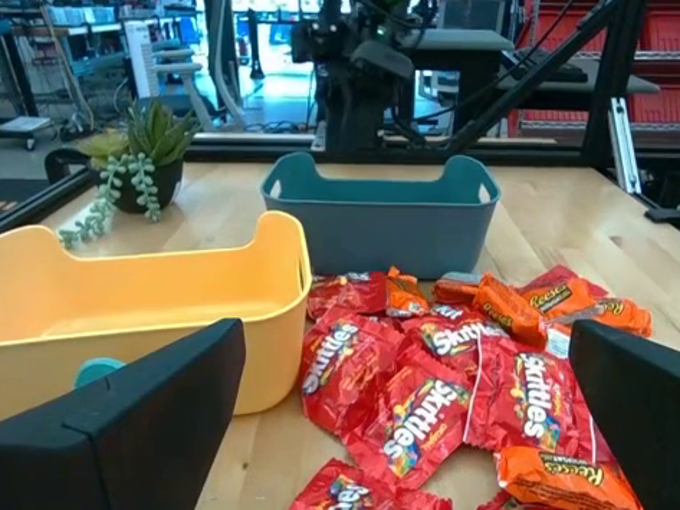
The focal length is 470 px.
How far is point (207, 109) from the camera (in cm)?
281.3
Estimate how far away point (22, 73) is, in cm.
333.7
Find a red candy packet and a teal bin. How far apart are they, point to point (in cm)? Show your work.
Red candy packet: pixel (406, 440), depth: about 25.2 cm
Teal bin: pixel (409, 224), depth: about 37.5 cm
Difference in the image plane: about 12.6 cm
Depth difference = 37.5 - 25.2 = 12.3 cm
Straight-line distance = sqrt(difference in the image plane^2 + depth difference^2) = sqrt(12.6^2 + 12.3^2) = 17.6 cm
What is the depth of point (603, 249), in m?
0.483
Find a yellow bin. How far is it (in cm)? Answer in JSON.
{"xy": [61, 309], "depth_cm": 34.1}
